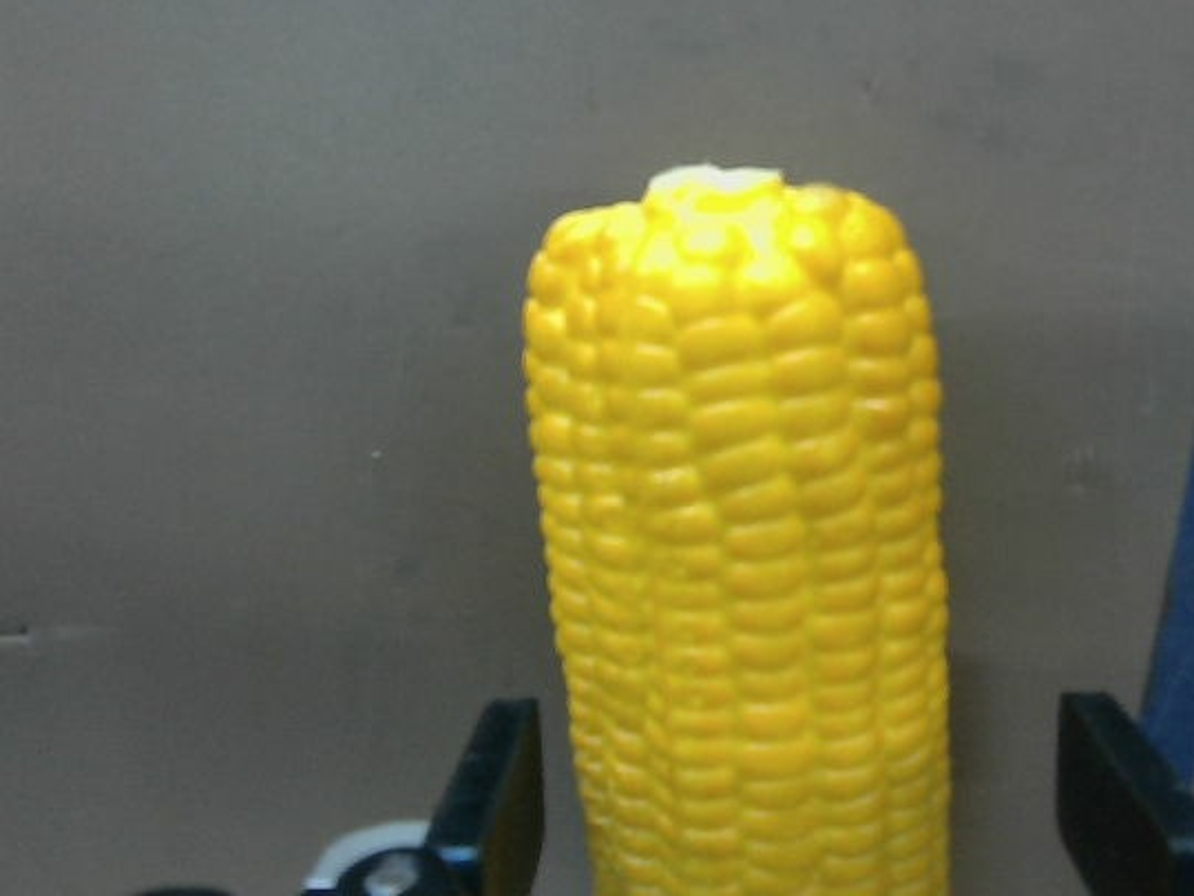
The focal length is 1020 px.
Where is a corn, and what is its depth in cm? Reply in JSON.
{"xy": [735, 397], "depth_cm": 10.7}
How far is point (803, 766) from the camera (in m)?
0.12
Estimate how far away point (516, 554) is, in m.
0.16
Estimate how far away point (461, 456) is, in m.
0.16
